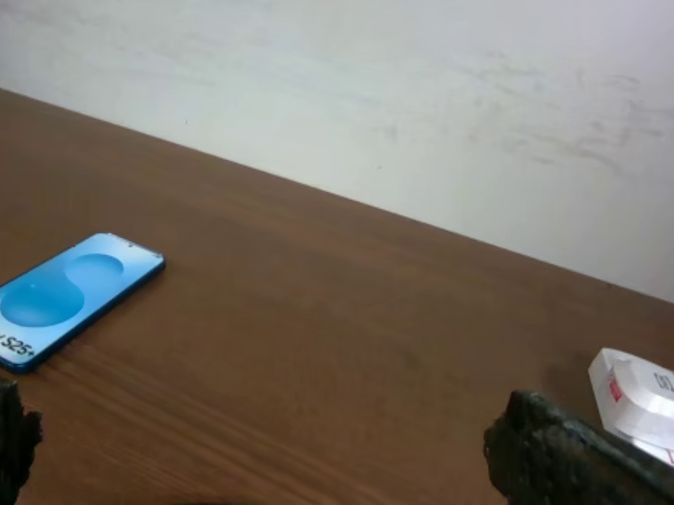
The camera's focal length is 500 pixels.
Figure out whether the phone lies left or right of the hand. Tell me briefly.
My answer: left.
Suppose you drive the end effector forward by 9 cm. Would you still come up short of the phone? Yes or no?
yes
